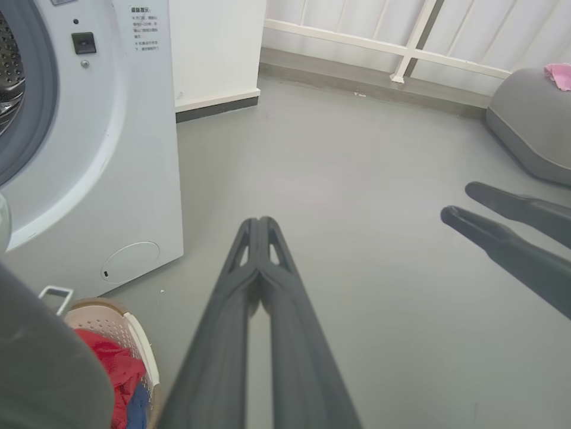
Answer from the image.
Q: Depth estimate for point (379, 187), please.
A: 1032 mm
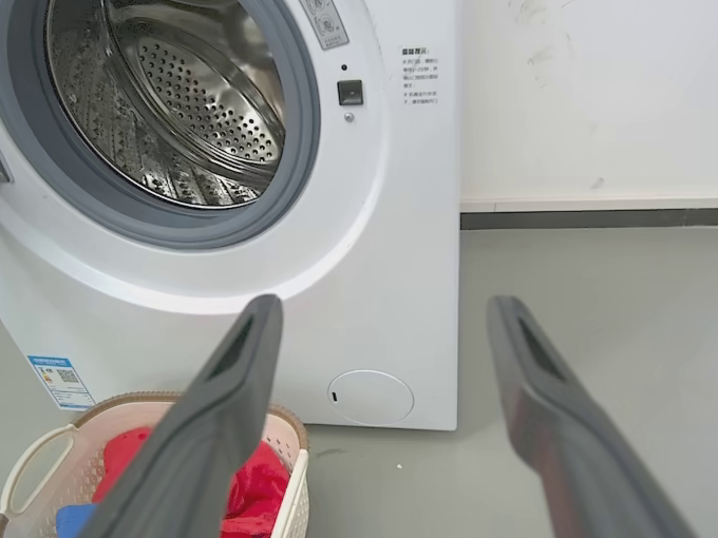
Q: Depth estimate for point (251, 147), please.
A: 914 mm
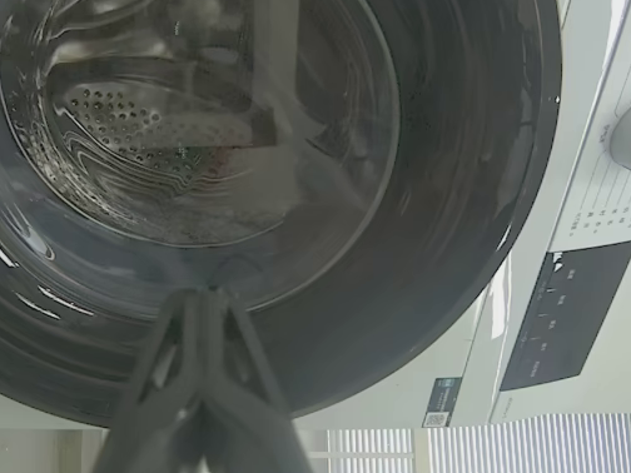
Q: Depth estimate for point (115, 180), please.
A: 483 mm
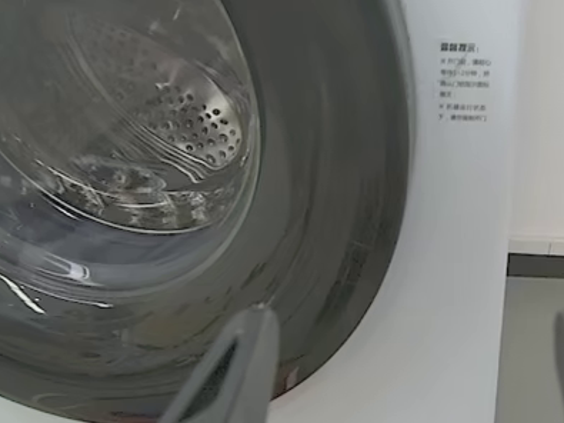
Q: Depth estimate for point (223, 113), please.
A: 510 mm
